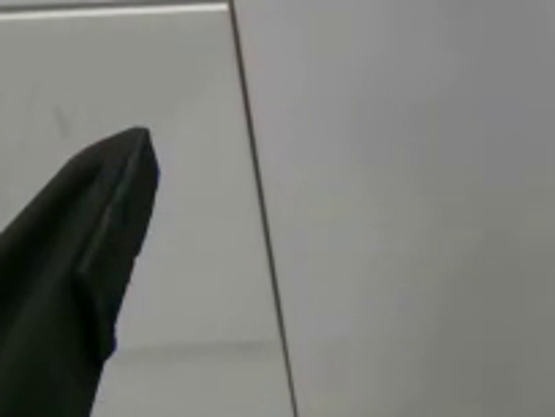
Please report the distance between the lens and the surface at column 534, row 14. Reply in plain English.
The surface at column 534, row 14 appears at a camera distance of 39.4 centimeters.
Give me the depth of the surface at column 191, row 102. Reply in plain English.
The image puts the surface at column 191, row 102 at a depth of 43.1 centimeters.
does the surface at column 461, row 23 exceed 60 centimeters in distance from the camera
no
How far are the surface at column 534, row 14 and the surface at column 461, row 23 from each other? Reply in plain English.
From the surface at column 534, row 14 to the surface at column 461, row 23 it is 3.4 centimeters.
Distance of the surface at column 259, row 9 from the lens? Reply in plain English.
The range from the camera to the surface at column 259, row 9 is 39.9 centimeters.
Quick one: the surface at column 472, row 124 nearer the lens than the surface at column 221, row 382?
yes
